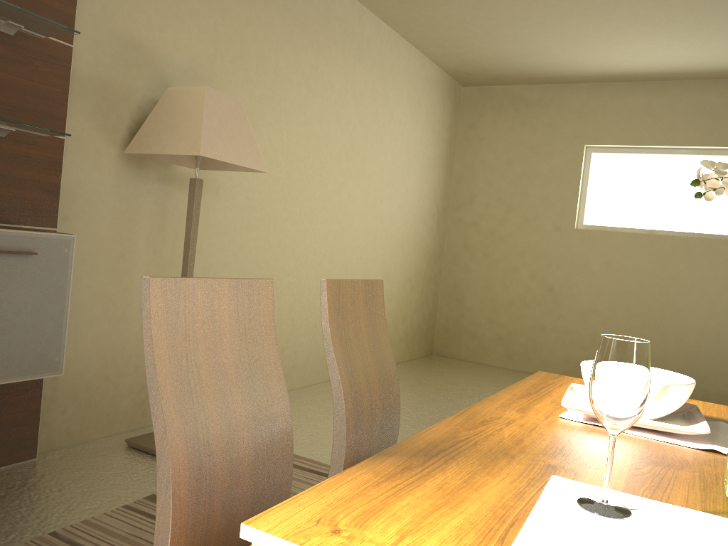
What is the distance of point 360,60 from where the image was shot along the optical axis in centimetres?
500

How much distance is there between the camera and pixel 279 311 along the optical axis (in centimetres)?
442

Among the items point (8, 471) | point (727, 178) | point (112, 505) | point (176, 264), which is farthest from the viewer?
point (176, 264)

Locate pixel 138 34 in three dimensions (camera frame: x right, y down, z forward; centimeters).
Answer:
(-112, -118, 312)

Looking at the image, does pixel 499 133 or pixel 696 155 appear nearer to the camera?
pixel 696 155

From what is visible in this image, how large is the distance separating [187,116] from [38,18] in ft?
2.39

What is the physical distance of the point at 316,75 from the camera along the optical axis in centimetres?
449

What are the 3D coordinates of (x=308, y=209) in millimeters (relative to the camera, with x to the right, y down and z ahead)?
(-402, -464, 4600)

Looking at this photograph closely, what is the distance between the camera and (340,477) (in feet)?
2.84

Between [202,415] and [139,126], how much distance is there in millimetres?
2432

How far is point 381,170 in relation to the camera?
5.51m

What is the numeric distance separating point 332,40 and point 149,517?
349 cm

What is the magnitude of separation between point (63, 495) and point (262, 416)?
1682 millimetres

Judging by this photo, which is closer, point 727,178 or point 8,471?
point 727,178

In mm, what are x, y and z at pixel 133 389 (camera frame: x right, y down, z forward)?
(-1225, 617, 3349)

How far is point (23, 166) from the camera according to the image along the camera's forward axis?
264 centimetres

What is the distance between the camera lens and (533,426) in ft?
4.10

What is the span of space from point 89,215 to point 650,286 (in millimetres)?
5062

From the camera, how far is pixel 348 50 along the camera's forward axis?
15.8ft

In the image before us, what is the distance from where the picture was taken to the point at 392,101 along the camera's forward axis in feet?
18.2

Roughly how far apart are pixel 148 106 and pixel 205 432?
252cm

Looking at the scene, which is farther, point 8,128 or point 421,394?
point 421,394

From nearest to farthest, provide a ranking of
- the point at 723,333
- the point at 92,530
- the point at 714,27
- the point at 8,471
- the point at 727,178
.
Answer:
the point at 727,178, the point at 92,530, the point at 8,471, the point at 714,27, the point at 723,333
